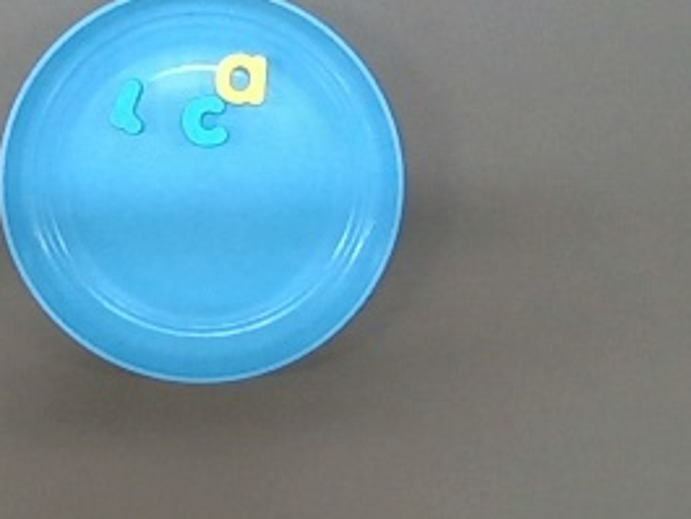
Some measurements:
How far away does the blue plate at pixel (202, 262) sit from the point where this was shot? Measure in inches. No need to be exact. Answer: Its depth is about 20 inches.
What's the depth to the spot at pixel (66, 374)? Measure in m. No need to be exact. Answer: It's 0.53 metres away.
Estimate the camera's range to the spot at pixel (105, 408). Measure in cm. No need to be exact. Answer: The camera is 53 centimetres from the spot at pixel (105, 408).
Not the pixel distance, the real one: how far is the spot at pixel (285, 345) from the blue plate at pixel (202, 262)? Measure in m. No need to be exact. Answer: Just about 0.06 metres.
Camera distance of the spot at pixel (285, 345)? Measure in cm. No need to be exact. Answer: 52 centimetres or so.
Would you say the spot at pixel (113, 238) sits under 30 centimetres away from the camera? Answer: no
